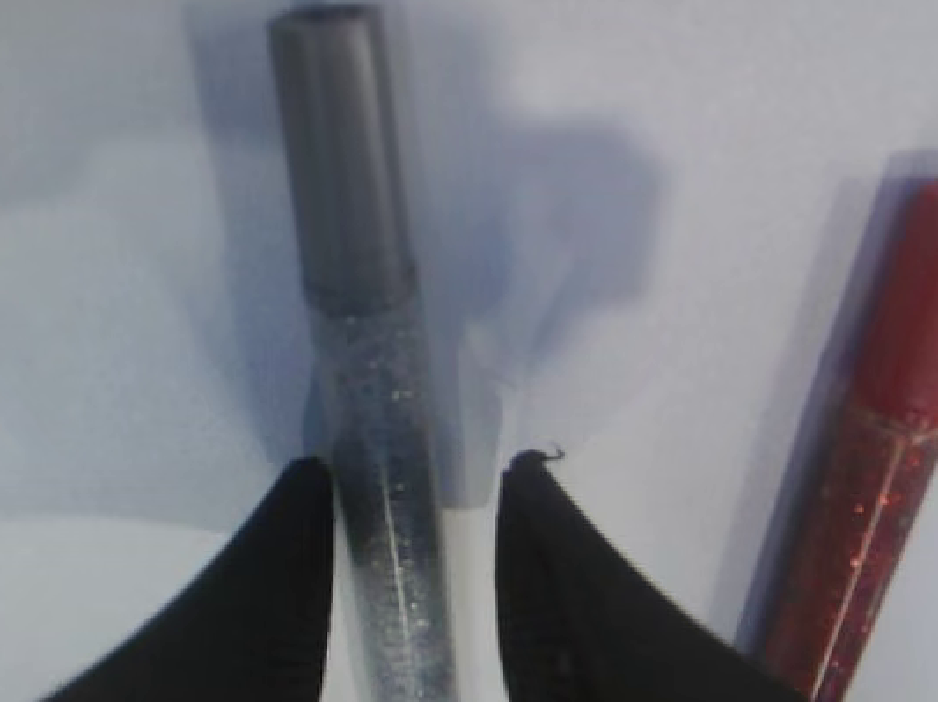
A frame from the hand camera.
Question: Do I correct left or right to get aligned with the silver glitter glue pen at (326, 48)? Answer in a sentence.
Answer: For the silver glitter glue pen at (326, 48), it's left.

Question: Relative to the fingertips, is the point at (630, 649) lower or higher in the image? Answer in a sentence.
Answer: The point at (630, 649) is lower in the image.

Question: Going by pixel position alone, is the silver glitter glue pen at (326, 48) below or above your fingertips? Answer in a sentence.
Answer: In the picture, the silver glitter glue pen at (326, 48) is above the fingertips.

